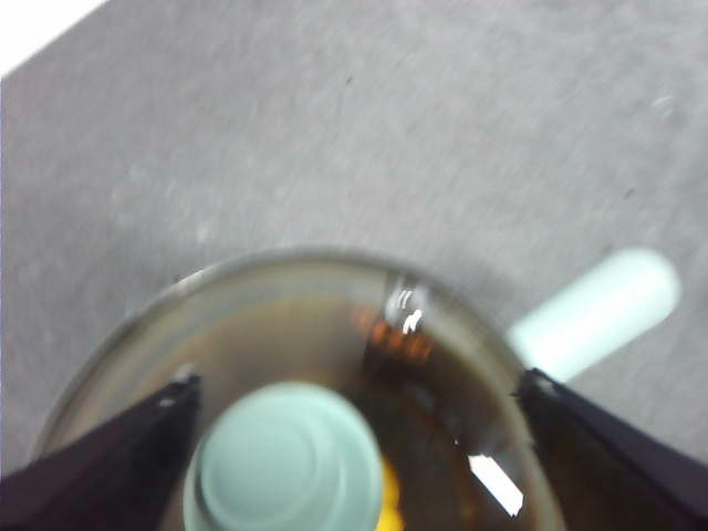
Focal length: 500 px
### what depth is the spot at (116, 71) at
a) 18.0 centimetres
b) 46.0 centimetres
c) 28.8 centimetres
b

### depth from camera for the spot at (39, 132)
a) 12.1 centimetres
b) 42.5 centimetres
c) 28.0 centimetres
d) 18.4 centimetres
b

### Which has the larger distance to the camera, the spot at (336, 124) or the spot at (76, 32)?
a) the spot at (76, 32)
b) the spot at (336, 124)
a

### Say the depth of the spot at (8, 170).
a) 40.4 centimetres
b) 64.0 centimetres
a

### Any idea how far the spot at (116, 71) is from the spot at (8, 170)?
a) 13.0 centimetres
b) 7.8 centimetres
a

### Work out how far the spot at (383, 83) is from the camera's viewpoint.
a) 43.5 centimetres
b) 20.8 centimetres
a

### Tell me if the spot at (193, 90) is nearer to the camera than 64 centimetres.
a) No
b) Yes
b

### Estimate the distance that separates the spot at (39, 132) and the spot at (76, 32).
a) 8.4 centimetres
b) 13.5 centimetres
b

